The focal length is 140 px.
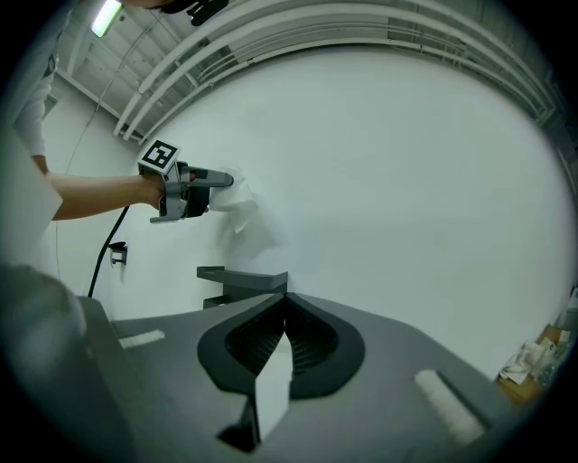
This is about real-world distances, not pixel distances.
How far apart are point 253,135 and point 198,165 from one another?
0.271m

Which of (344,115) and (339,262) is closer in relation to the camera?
(339,262)

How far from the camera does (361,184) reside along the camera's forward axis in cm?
28.7

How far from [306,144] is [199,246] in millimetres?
452

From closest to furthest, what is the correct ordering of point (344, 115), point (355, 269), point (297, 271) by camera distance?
point (355, 269)
point (297, 271)
point (344, 115)

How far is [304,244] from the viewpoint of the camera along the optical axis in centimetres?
30.2

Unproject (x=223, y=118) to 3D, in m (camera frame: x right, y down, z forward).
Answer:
(-0.322, -0.553, 0.532)

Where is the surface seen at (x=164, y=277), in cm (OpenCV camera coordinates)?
(-50.4, 19.7, 42.8)

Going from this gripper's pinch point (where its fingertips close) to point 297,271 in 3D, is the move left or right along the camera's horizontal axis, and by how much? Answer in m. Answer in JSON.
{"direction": "right", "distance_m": 0.028}

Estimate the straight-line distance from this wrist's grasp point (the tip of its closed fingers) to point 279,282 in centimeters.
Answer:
15.7

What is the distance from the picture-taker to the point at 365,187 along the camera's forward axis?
0.284 meters

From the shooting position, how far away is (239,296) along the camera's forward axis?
329 millimetres

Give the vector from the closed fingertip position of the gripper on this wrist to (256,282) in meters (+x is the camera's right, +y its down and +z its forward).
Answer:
(-0.049, 0.041, 0.119)

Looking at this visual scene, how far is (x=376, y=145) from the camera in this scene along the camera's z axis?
0.293 metres

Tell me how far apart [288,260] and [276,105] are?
0.582m

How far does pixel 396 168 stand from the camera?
0.268m

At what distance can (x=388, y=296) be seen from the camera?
0.230 m

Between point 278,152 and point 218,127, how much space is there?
418 millimetres

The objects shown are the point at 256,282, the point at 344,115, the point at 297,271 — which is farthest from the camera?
the point at 344,115

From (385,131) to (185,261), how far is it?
750 millimetres

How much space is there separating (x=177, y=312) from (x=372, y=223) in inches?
27.21

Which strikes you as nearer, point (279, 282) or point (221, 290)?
point (279, 282)

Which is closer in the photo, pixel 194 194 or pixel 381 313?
pixel 381 313

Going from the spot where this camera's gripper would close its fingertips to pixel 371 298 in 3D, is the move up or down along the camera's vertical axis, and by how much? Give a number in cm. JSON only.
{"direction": "down", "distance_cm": 9.2}

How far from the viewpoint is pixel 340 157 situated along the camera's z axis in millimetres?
315

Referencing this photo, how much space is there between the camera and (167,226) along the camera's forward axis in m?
0.473

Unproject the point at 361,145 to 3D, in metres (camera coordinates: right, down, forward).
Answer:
(0.195, -0.223, 0.305)
